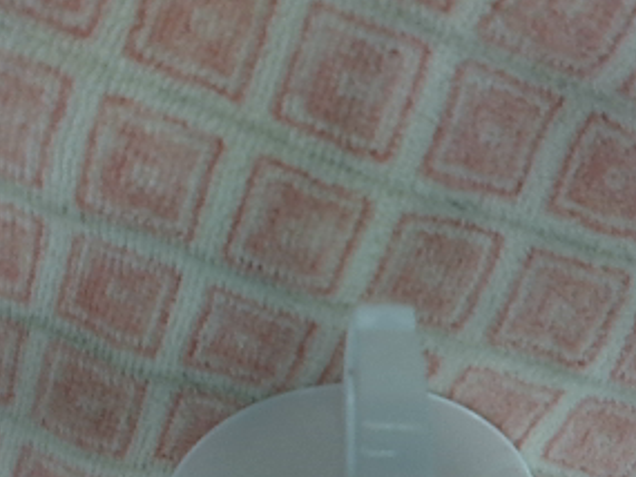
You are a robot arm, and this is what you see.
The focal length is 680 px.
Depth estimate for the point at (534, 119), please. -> About 9.8 cm.
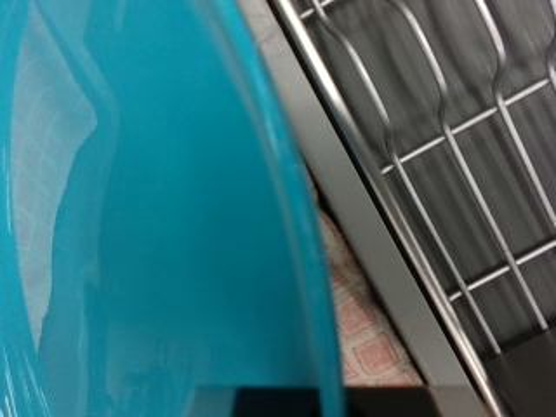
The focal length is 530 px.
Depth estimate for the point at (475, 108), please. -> About 30.0 cm.
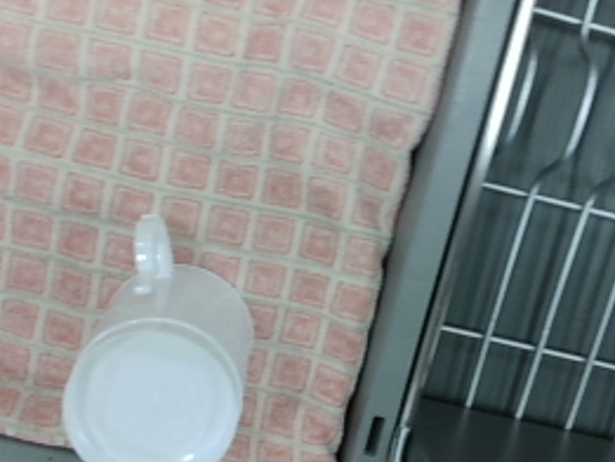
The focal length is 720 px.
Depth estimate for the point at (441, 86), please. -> About 32.2 cm.
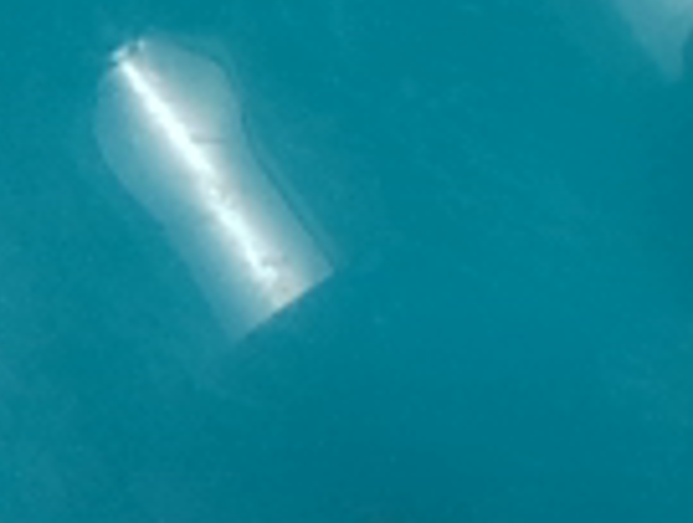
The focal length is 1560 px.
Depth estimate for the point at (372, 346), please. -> About 13.8 cm.
